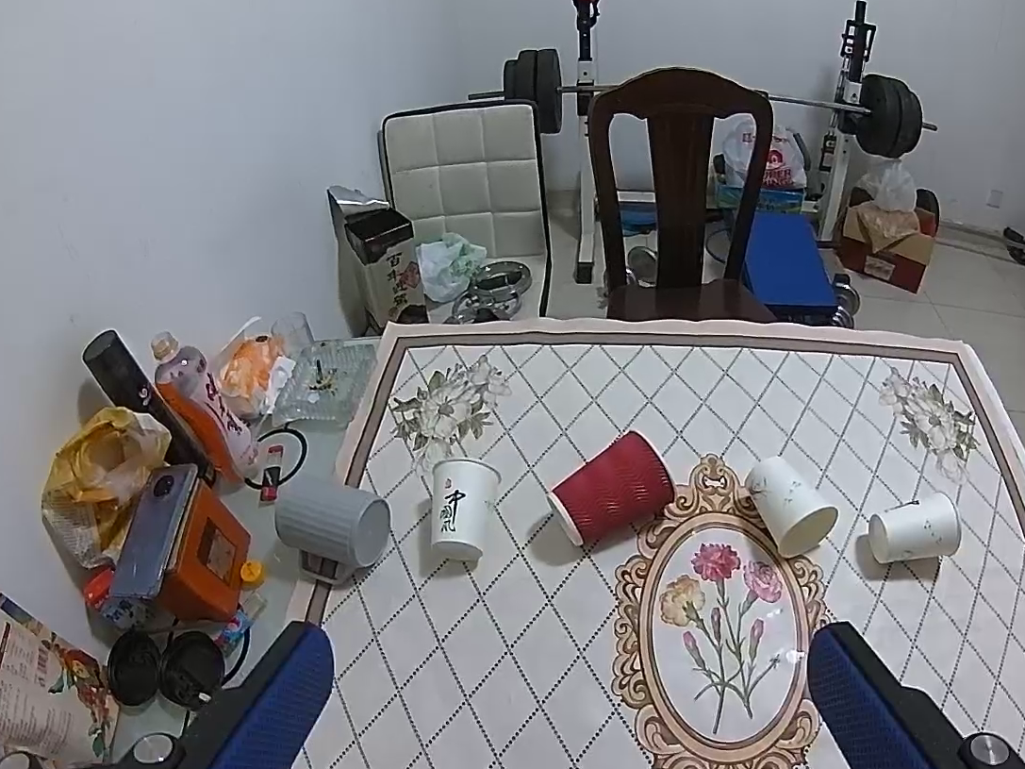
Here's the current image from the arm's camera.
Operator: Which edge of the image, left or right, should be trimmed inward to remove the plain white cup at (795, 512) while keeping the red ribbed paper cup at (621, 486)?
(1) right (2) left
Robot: (1) right
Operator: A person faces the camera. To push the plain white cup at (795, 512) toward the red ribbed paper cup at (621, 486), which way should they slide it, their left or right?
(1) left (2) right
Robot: (2) right
